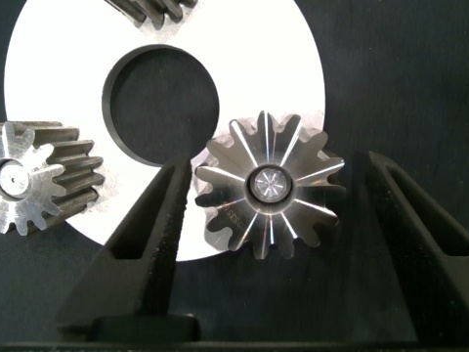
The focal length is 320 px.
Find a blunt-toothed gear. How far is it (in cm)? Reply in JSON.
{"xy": [30, 179], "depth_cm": 11.3}
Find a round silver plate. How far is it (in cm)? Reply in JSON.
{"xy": [75, 42], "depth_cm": 13.1}
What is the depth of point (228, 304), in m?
0.154
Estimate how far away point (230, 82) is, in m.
0.129
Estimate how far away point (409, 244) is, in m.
0.090
